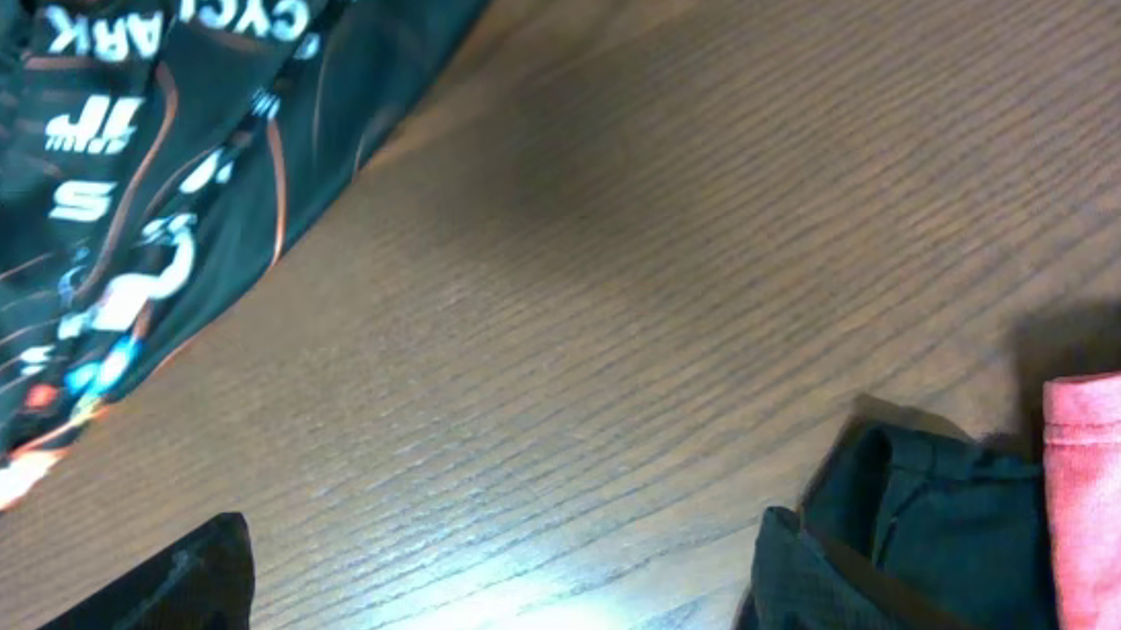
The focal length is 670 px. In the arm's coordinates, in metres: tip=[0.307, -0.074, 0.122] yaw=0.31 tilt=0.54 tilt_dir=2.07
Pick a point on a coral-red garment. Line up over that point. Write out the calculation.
Coral-red garment: pixel (1101, 408)
Spot straight below the gripper: (542, 464)
Offset right in the image: about 0.158 m
Offset up in the image: about 0.021 m
Image right, in the arm's axes = (cos(yaw), sin(yaw)) = (cos(0.31), sin(0.31)) = (0.952, 0.305)
Image up, in the arm's axes = (-sin(yaw), cos(yaw)) = (-0.305, 0.952)
Move = offset right * image right + offset up * image up = 0.158 * (0.952, 0.305) + 0.021 * (-0.305, 0.952) = (0.144, 0.068) m
Target = tip + move = (0.307, -0.074) + (0.144, 0.068) = (0.451, -0.006) m
Length of the move = sqrt(0.144^2 + 0.068^2) = 0.159 m
Lined up already (within 0.02 m)? 0.159 >= 0.02, so no
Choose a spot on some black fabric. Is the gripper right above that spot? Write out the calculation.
Black fabric: pixel (155, 97)
Spot straight below the gripper: (542, 464)
Offset right in the image: about -0.128 m
Offset up in the image: about 0.121 m
Image right, in the arm's axes = (cos(yaw), sin(yaw)) = (cos(0.31), sin(0.31)) = (0.952, 0.305)
Image up, in the arm's axes = (-sin(yaw), cos(yaw)) = (-0.305, 0.952)
Move = offset right * image right + offset up * image up = -0.128 * (0.952, 0.305) + 0.121 * (-0.305, 0.952) = (-0.159, 0.076) m
Target = tip + move = (0.307, -0.074) + (-0.159, 0.076) = (0.148, 0.002) m
Length of the move = sqrt((-0.159)^2 + 0.076^2) = 0.176 m
Lined up (within 0.02 m)? 0.176 >= 0.02, so no
